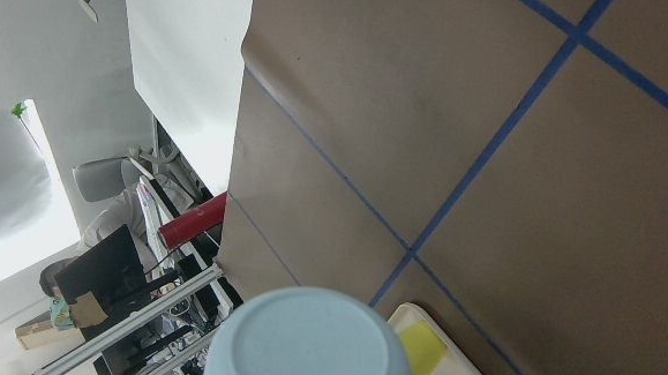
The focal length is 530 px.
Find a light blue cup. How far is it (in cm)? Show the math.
Location: (297, 340)
Edge pixels: (214, 340), (399, 340)
Size in the image = 399 - 214 = 185 px
Real size: about 5.6 cm
Depth = focal length * real size / size in the image = 530 * 5.6 / 185 = 16.0 cm
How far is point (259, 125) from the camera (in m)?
0.94
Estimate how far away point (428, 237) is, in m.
0.68
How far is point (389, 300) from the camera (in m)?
0.82
